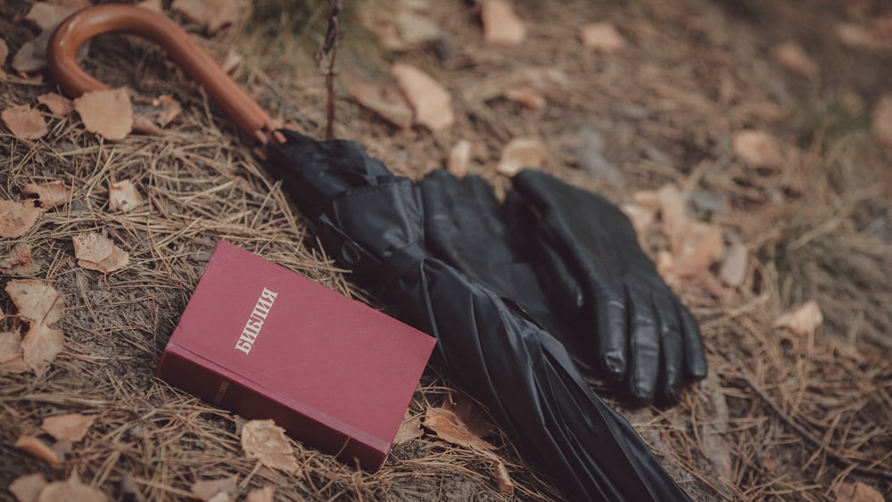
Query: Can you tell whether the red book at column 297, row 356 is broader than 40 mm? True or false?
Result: true
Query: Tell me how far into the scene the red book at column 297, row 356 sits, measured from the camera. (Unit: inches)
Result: Somewhere near 22.8 in.
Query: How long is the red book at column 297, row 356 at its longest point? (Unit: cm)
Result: around 17.0 cm
